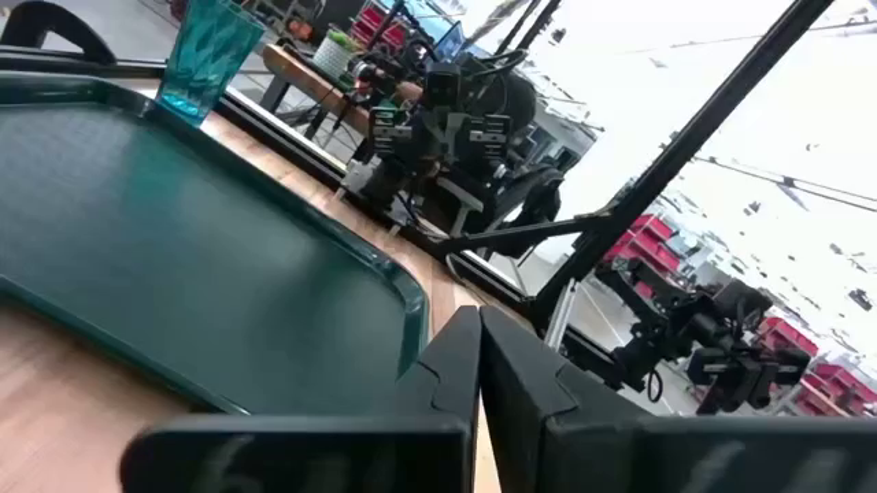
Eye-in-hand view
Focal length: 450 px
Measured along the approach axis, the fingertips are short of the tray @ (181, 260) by 0.240 m.
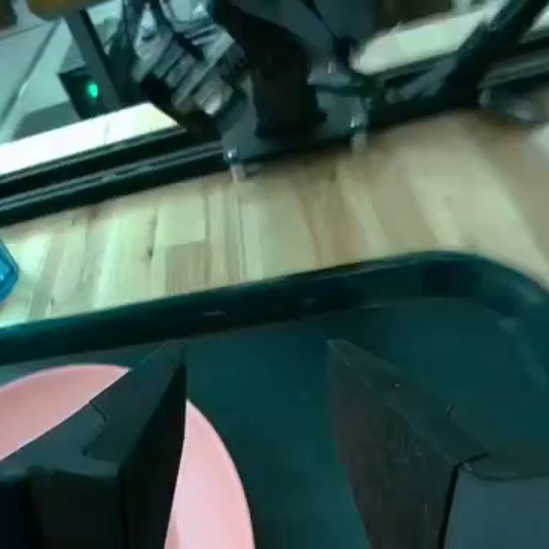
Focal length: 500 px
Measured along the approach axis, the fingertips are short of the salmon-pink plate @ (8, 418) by 0.171 m.
